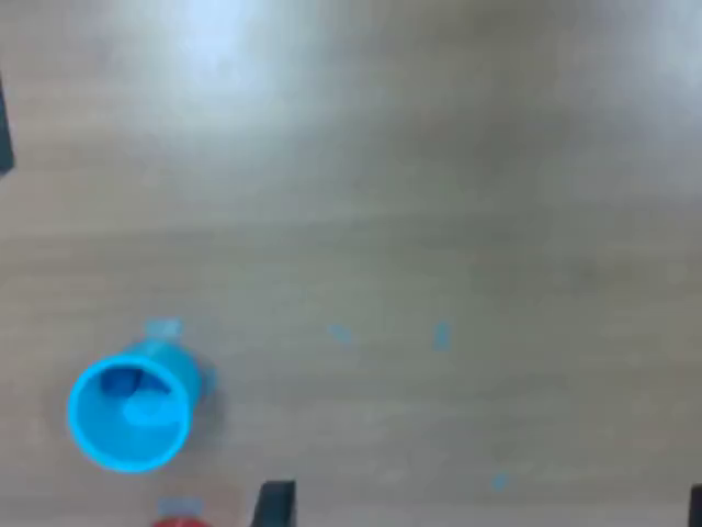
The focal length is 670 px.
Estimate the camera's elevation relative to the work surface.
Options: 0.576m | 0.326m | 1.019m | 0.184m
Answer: 0.576m
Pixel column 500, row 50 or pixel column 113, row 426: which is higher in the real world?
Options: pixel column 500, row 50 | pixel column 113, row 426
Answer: pixel column 113, row 426
